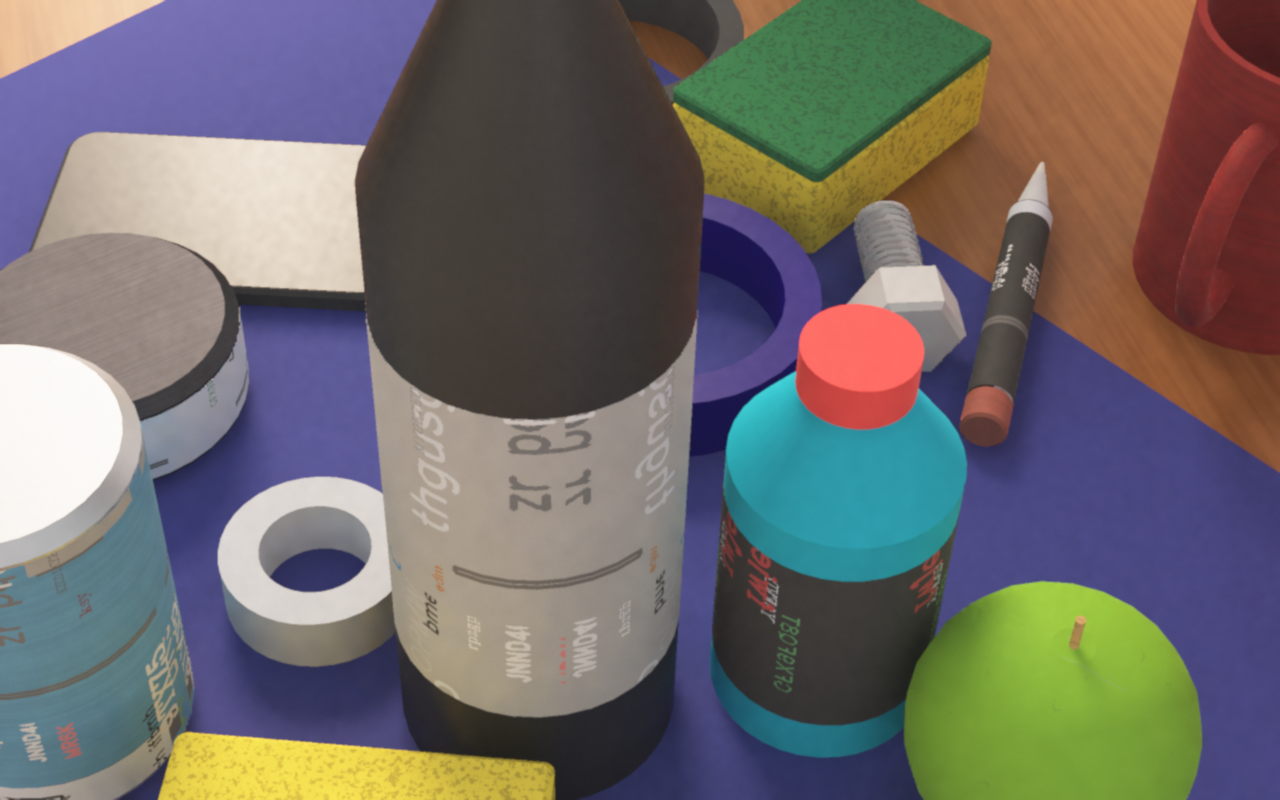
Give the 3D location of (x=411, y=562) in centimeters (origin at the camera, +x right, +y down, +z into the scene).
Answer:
(-5.6, 4.0, 52.4)

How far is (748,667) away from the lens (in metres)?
0.574

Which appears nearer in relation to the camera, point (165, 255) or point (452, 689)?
point (452, 689)

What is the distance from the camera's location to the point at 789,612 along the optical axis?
0.548 metres

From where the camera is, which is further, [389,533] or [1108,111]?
[1108,111]

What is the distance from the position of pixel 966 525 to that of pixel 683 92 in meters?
0.183

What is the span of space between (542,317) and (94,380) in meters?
0.141

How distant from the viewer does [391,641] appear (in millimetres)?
612

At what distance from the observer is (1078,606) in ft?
1.774

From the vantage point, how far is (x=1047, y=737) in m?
0.519

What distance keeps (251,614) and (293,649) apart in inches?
0.61

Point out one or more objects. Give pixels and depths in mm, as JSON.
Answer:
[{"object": "can", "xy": [139, 332], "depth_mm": 647}, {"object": "bottle", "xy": [834, 539], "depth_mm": 525}]

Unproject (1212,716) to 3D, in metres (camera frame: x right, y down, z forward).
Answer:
(0.160, 0.088, 0.601)

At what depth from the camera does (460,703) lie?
55.1 cm

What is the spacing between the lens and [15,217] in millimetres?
733

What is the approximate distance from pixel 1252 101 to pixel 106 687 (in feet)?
1.211

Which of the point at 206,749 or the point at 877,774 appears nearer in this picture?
the point at 206,749

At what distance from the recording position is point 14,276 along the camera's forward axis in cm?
66.2
